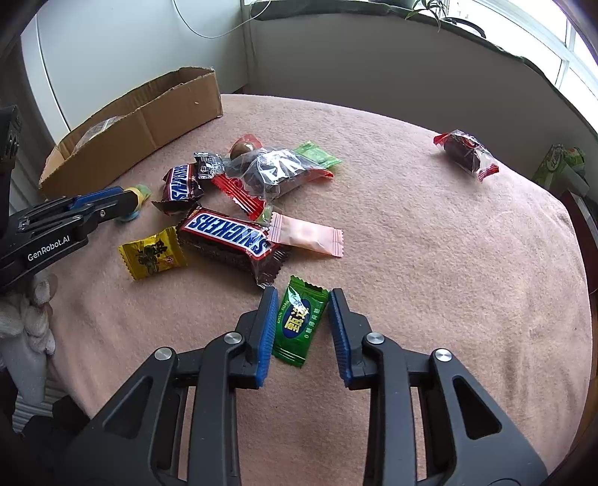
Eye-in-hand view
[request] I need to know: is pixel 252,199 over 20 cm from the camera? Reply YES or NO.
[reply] NO
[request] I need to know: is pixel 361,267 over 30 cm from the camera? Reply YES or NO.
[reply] NO
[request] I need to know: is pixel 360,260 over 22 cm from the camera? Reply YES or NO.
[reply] NO
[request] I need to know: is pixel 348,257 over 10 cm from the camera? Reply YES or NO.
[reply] YES
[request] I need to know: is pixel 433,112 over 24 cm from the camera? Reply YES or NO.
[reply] YES
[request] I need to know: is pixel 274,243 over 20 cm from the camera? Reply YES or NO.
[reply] NO
